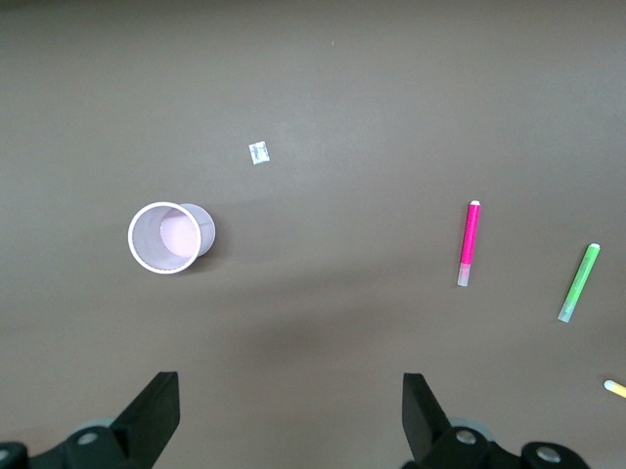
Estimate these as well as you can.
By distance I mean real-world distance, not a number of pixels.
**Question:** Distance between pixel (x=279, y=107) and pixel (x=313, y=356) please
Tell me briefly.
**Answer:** Around 38.0 cm.

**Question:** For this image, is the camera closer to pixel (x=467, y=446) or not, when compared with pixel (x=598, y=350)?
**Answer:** yep

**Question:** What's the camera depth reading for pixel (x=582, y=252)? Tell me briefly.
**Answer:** 59.7 cm, roughly.

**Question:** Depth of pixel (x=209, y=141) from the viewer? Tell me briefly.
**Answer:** 54.7 cm, roughly.

